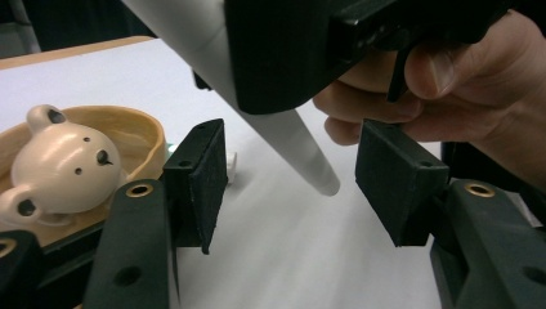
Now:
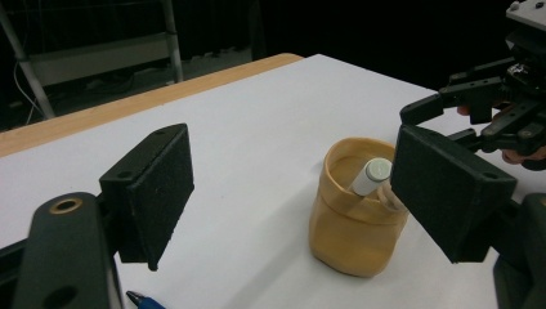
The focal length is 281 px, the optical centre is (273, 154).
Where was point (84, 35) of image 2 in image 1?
out of view
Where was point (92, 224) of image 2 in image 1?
on the gripper
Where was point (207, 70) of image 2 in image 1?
hidden
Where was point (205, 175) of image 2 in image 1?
out of view
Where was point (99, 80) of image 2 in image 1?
out of view
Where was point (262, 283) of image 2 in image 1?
out of view
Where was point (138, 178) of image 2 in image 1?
on the gripper
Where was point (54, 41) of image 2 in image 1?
out of view
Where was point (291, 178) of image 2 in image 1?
hidden
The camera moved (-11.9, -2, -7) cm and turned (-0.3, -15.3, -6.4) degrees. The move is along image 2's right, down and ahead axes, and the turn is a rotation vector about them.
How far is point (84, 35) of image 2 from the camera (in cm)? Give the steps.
Match in image 1: out of view, so can't triangulate
Estimated depth ≈ 169.7 cm
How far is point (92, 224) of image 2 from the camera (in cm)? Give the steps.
Match in image 1: it moves with the camera, so can't triangulate
Estimated depth ≈ 6.1 cm
